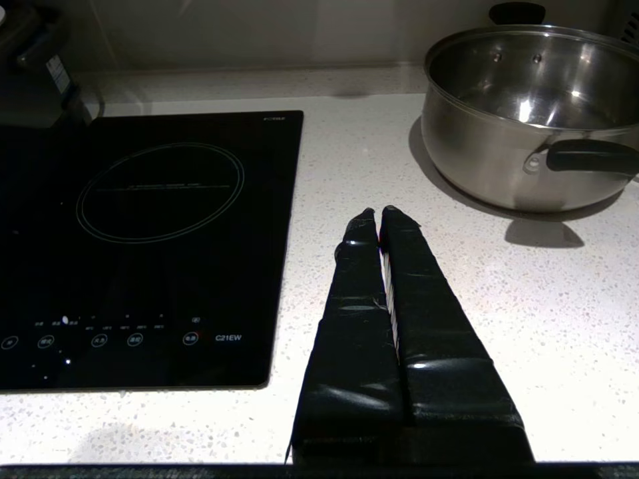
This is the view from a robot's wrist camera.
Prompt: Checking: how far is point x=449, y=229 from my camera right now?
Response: 43.4 cm

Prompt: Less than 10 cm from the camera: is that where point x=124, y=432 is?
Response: no

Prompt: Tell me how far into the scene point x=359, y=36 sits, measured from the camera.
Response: 61.1 cm

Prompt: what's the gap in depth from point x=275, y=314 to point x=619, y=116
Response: 8.5 cm

